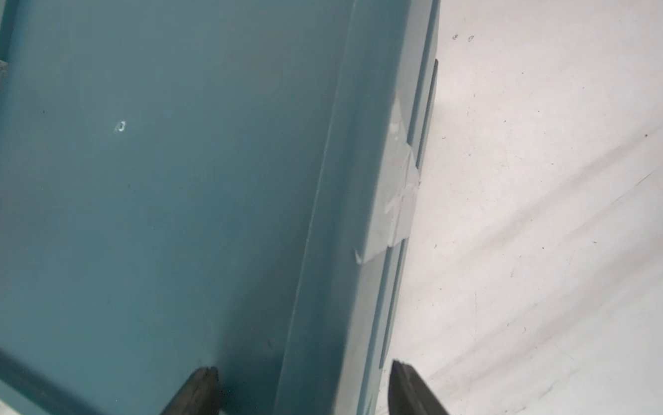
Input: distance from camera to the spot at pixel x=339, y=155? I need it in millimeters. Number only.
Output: 76
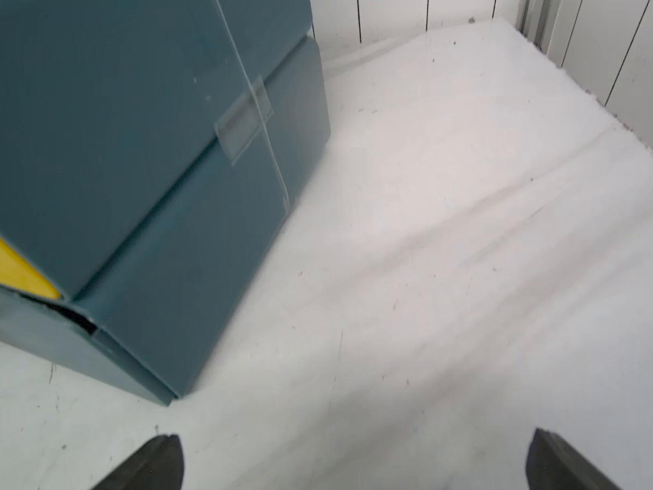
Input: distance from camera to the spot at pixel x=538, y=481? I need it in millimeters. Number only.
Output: 87
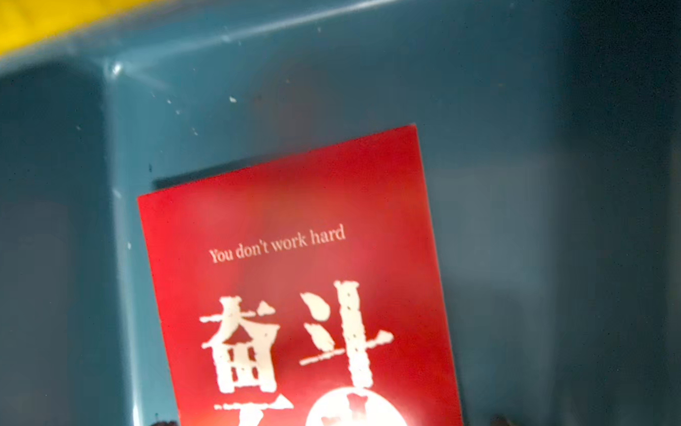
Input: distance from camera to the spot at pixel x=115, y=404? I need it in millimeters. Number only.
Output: 125
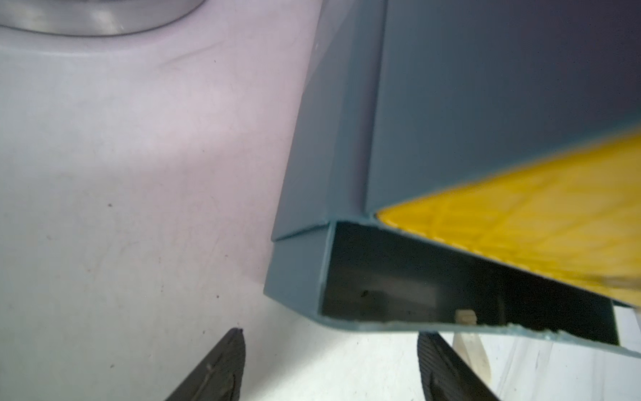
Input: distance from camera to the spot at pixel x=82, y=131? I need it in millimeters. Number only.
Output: 94
